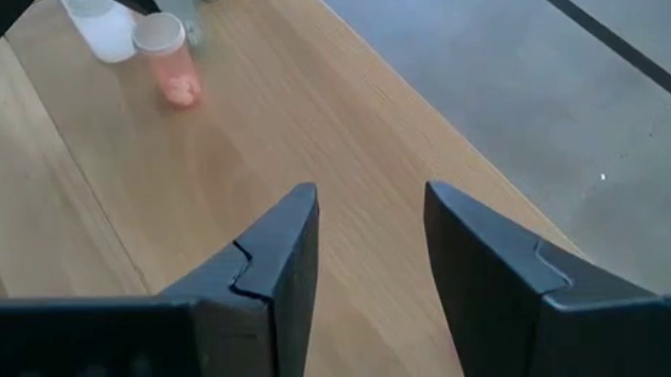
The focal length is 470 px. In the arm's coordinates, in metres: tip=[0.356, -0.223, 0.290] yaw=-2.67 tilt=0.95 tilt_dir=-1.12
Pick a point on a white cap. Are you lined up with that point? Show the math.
White cap: pixel (159, 35)
Going straight down, the gripper lands at: (351, 323)
Gap right in the picture ≈ -0.103 m
Gap up in the picture ≈ 0.130 m
Picture right, in the arm's axes = (cos(yaw), sin(yaw)) = (cos(-2.67), sin(-2.67)) = (-0.891, -0.454)
Picture up, in the arm's axes = (-sin(yaw), cos(yaw)) = (0.454, -0.891)
Move = gap right · picture right + gap up · picture up = -0.103 · (-0.891, -0.454) + 0.130 · (0.454, -0.891) = (0.151, -0.069) m
Goal = tip + move = (0.356, -0.223) + (0.151, -0.069) = (0.507, -0.292) m
Distance to move = √(0.151² + (-0.069)²) = 0.166 m
Lined up (within 0.02 m)? 0.166 ≥ 0.02, so no
